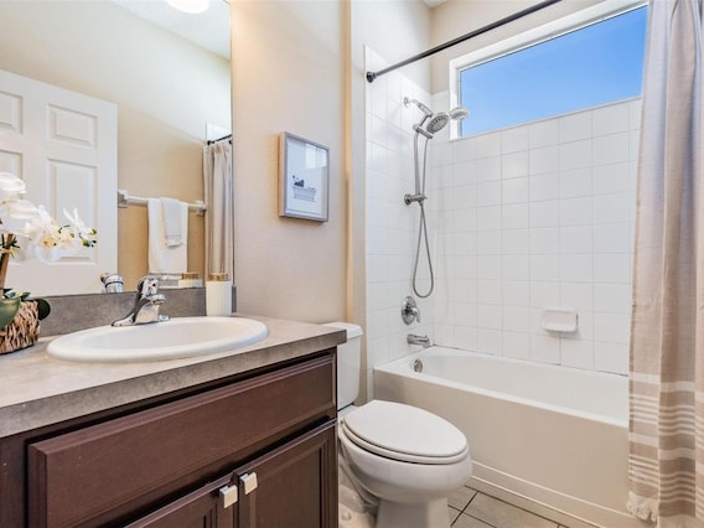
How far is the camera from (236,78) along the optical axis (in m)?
1.37

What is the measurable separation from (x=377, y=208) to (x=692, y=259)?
134cm

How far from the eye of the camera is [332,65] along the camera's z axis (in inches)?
71.2

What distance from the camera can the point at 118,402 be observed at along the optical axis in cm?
54

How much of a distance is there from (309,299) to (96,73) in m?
1.11

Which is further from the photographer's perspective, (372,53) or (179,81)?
(372,53)

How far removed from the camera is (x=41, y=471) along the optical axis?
47 centimetres

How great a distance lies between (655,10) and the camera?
1361mm

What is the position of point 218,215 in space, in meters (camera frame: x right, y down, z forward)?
(-0.49, -0.18, 1.31)

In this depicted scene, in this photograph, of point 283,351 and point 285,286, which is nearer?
point 283,351

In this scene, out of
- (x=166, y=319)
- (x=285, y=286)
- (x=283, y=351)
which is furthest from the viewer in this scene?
(x=285, y=286)

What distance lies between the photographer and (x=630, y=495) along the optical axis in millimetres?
1347

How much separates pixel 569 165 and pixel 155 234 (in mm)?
2159

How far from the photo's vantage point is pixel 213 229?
4.24 feet

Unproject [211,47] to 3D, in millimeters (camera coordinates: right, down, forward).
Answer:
(-518, -795, 1298)

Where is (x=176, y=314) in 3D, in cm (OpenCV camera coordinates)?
(-58, 17, 116)

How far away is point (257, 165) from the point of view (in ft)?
4.75

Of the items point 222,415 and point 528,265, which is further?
point 528,265

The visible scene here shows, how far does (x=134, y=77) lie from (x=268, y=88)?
0.53m

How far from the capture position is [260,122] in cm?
146

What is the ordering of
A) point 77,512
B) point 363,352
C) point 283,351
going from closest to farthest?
point 77,512 < point 283,351 < point 363,352

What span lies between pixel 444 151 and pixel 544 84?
27.5 inches

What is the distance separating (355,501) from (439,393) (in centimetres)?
65
